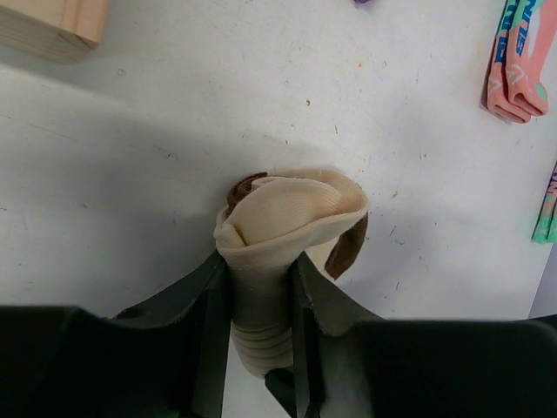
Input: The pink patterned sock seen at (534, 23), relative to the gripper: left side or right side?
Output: right
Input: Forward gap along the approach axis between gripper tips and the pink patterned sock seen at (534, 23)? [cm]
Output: about 20.9 centimeters
